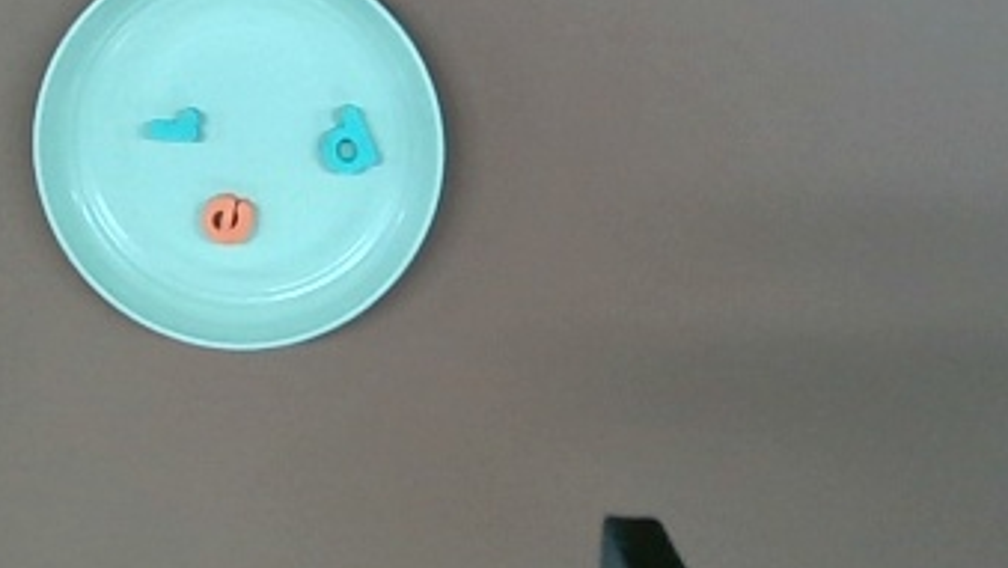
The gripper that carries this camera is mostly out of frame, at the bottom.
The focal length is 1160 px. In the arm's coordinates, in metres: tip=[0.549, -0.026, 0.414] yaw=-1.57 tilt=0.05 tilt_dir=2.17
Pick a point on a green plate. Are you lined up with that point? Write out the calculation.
Green plate: at (254, 46)
Where the gripper would land: (353, 126)
Error right in the image ≈ -0.048 m
Error up in the image ≈ 0.039 m
Image right, in the arm's axes = (cos(yaw), sin(yaw)) = (cos(-1.57), sin(-1.57)) = (0.001, -1.000)
Image up, in the arm's axes = (-sin(yaw), cos(yaw)) = (1.000, 0.001)
Move = error right × image right + error up × image up = -0.048 × (0.001, -1.000) + 0.039 × (1.000, 0.001) = (0.039, 0.048) m
Goal = tip + move = (0.549, -0.026) + (0.039, 0.048) = (0.588, 0.022) m
Distance to move = √(0.039² + 0.048²) = 0.062 m
Lined up (within 0.02 m)? 0.062 ≥ 0.02, so no
